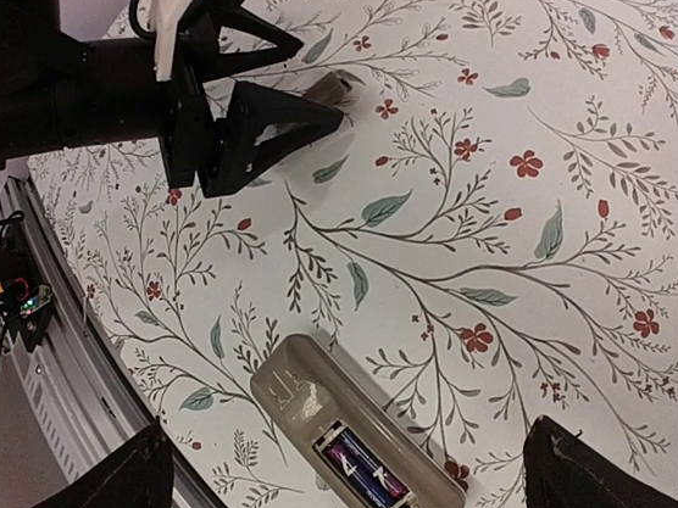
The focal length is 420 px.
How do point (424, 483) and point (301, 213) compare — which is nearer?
point (424, 483)

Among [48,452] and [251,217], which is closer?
[251,217]

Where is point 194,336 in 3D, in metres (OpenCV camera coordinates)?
(-0.099, 0.058, 0.272)

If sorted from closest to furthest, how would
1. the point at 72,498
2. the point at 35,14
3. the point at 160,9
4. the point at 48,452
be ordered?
the point at 72,498, the point at 35,14, the point at 160,9, the point at 48,452

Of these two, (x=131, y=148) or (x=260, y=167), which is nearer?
(x=260, y=167)

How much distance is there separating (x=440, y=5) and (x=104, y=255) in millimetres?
345

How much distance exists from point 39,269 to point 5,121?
1.047ft

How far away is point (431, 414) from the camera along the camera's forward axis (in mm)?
199

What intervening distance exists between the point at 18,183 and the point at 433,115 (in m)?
0.582

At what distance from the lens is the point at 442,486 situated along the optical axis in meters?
0.173

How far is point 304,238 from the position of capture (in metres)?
0.252

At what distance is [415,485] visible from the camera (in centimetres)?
17.5

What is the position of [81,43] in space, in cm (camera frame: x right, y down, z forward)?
(-12.5, -10.0, 15.5)

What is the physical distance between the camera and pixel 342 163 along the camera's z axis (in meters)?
0.253

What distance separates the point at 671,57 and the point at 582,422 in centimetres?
21.6

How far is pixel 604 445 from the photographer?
159 millimetres

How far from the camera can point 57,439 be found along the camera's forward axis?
0.319 meters

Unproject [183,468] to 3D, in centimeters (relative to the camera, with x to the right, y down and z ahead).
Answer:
(-11.1, 15.5, 25.9)

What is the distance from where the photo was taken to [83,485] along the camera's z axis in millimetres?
63

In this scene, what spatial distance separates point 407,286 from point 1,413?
0.527m

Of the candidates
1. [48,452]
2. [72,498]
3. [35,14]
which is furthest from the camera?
[48,452]

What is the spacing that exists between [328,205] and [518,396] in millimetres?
152

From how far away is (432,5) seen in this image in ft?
0.825
